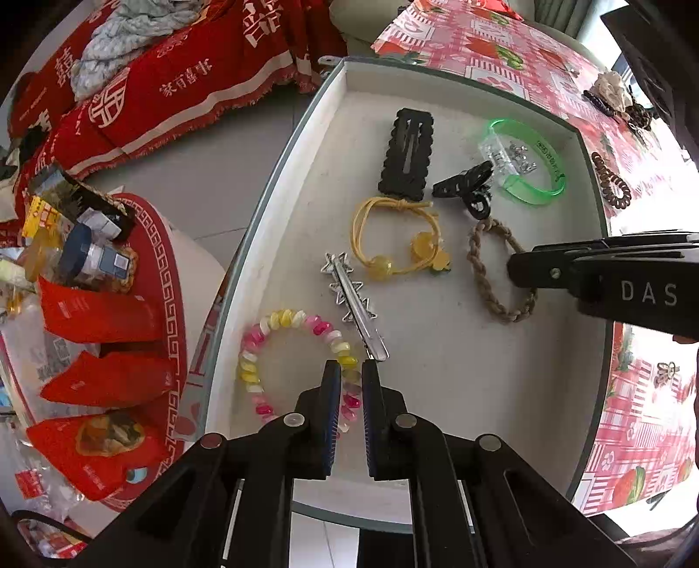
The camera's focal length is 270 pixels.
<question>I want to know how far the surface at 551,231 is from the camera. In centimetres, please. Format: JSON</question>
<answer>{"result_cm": 14.6}</answer>
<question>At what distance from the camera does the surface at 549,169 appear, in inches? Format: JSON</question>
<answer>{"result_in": 6.1}</answer>
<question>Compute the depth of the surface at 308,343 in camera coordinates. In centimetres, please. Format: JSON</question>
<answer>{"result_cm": 13.7}</answer>
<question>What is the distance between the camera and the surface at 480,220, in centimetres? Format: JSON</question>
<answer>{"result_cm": 14.4}</answer>
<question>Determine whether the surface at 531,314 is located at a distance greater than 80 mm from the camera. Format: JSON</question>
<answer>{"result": true}</answer>
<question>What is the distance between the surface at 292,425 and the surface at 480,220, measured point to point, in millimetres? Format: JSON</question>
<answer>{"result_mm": 145}</answer>
